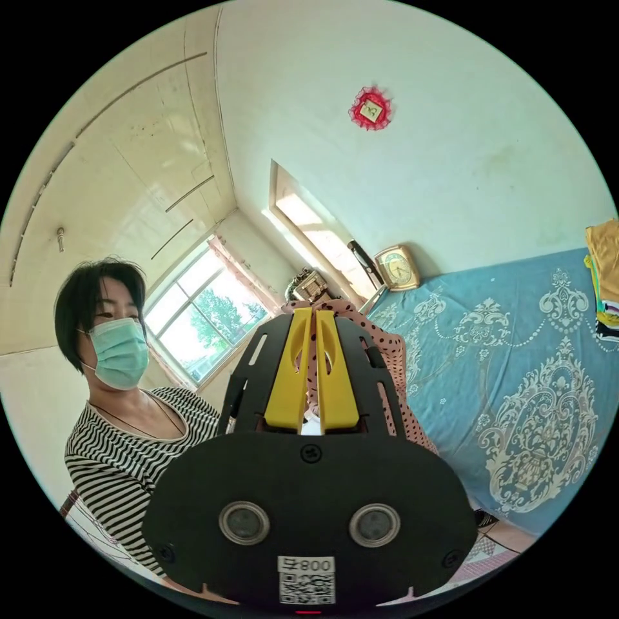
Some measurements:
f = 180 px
Input: Which sits closer to the camera, the point at <296, 207> or the point at <245, 236>, in this frame? Format: JSON
Output: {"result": "point at <296, 207>"}
Input: How far is the point at <150, 339> located from the point at <195, 287>, in meters? Format: JSON
Output: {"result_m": 1.81}
Input: I'd like the distance from the camera to the point at <270, 171>. (in meters) Format: JSON
Output: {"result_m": 1.73}
Input: Is the point at <195, 287> farther from the camera than the point at <427, 360>? Format: JSON
Output: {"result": true}
